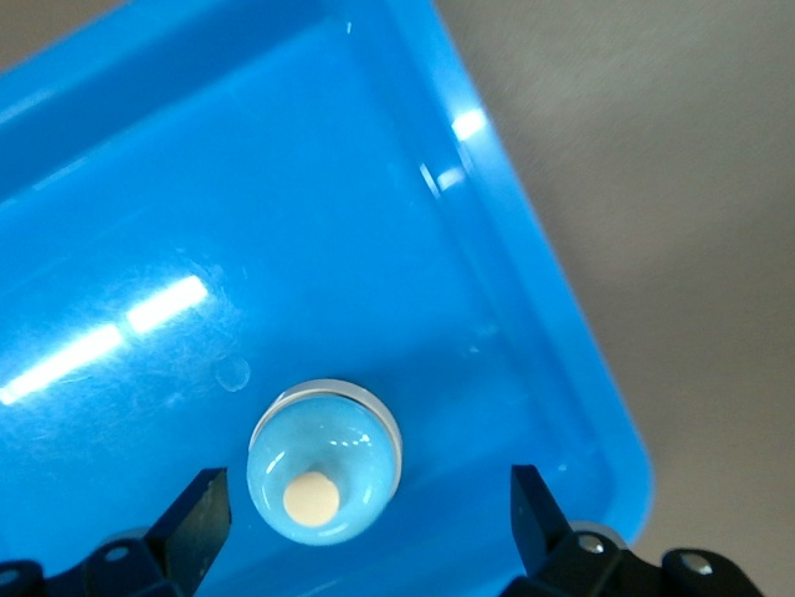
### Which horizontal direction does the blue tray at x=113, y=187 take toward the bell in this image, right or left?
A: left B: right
B

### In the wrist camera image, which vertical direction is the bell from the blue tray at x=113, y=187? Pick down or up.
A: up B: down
B

